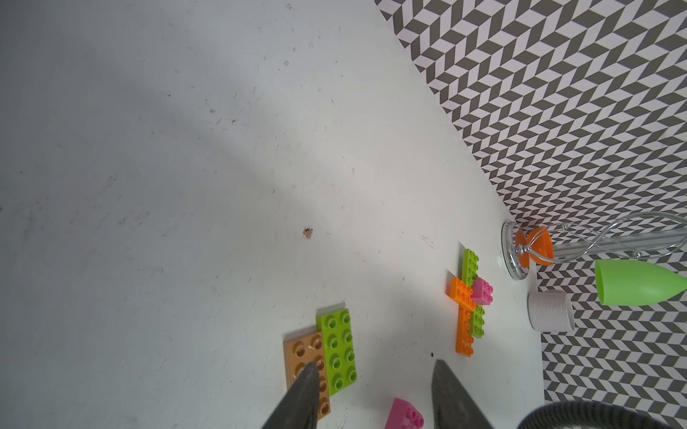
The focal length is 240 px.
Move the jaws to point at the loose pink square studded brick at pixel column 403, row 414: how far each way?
5 cm to the right; 20 cm down
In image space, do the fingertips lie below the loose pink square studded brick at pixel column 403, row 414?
no
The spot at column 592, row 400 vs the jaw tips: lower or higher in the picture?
lower
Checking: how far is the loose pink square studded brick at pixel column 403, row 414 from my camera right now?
26 cm
